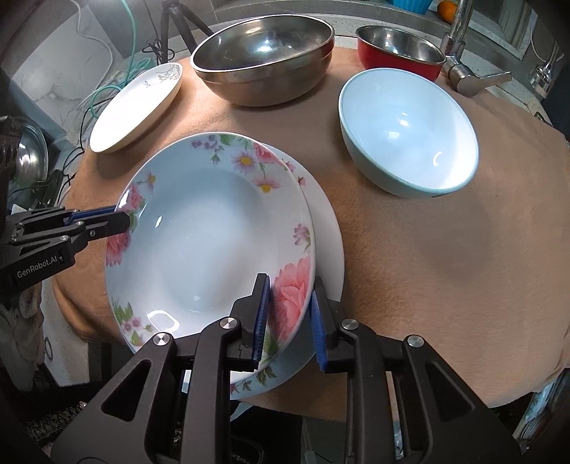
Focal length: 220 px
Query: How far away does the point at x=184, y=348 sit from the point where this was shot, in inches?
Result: That's 2.6 inches.
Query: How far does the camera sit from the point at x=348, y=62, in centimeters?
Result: Maybe 22.2 centimeters.
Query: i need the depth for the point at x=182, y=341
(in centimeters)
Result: Maybe 6.9 centimeters.
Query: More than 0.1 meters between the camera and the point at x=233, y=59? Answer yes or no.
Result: yes
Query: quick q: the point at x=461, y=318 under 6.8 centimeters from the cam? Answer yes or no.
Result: no
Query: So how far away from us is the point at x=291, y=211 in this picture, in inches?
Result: 5.0 inches, roughly.
